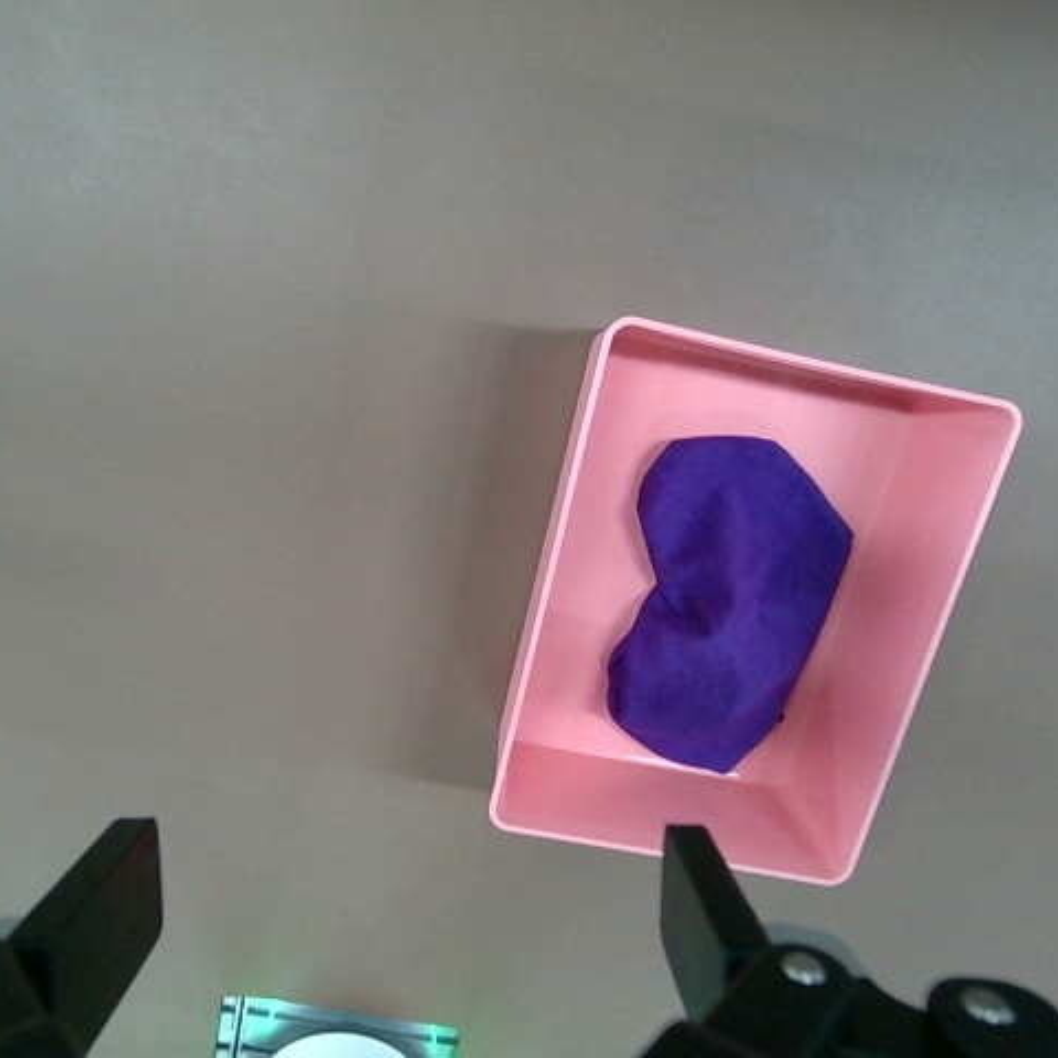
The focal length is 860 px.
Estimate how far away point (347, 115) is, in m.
0.513
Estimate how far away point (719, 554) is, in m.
0.563
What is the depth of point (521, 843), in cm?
65.0
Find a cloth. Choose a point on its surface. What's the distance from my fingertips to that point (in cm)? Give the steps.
Where the fingertips would meet: at (421, 843), depth ≈ 16.4 cm
Cloth: at (726, 596), depth ≈ 56.3 cm
Ahead = object depth - fingertip depth = 56.3 - 16.4 = 39.9 cm
Right of the fingertips ≈ 17.5 cm
Down from the fingertips ≈ -1.8 cm
Total distance = sqrt(ahead^2 + right^2 + down^2) = sqrt(39.9^2 + 17.5^2 + (-1.8)^2) = 43.6 cm
